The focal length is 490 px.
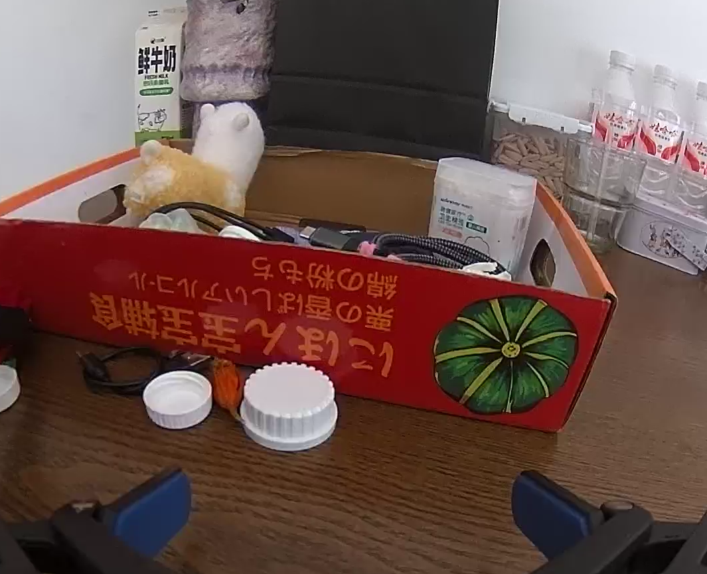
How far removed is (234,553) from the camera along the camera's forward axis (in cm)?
14.0

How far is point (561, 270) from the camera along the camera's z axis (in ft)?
0.82

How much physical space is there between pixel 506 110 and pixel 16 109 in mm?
928

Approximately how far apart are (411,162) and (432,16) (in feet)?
0.71

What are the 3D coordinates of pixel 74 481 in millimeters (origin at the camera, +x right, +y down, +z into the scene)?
(-109, 71, 157)

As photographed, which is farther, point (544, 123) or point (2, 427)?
point (544, 123)

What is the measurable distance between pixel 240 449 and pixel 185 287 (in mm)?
75

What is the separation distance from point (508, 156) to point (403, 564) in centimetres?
46.7

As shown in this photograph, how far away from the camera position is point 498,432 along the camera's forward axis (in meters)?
0.21

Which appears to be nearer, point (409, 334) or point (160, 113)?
point (409, 334)

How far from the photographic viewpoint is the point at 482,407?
0.21 m

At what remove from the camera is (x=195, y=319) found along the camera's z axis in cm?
21.6

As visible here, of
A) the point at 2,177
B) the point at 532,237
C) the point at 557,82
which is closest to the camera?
the point at 532,237

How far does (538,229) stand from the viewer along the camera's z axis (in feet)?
1.06

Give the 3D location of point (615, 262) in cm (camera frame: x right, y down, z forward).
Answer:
(26.0, -3.2, 44.5)

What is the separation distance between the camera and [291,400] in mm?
190

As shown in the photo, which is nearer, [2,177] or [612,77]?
[612,77]

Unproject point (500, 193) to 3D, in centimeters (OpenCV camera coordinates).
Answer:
(9.1, -6.0, 29.7)

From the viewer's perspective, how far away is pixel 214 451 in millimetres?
182

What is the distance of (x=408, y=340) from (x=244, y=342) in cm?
7.3

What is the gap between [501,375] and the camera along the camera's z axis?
0.647ft

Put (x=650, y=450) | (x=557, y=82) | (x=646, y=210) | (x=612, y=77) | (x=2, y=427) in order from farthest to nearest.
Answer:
(x=557, y=82), (x=612, y=77), (x=646, y=210), (x=650, y=450), (x=2, y=427)

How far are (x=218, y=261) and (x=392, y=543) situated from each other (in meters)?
0.13
